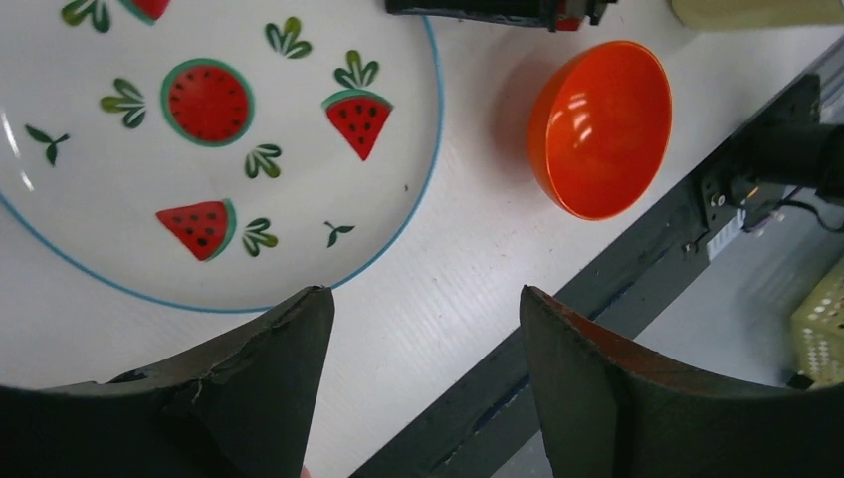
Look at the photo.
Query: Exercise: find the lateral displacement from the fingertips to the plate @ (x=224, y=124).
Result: Left: 4.2 inches.
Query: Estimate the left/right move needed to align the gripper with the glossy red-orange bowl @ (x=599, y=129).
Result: Right: 4.9 inches.
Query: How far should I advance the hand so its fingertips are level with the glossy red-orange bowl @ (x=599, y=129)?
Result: About 7.1 inches.
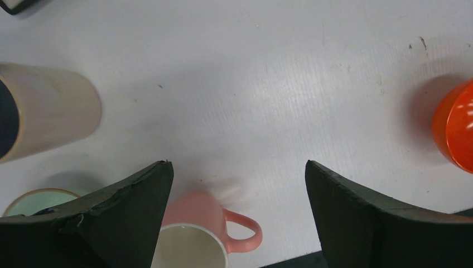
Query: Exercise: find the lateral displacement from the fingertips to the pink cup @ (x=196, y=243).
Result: Left: 1.7 inches.
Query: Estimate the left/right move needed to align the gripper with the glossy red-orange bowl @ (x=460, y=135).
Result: Right: 10.4 inches.
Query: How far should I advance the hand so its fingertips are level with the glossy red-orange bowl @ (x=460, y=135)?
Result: About 4.1 inches.
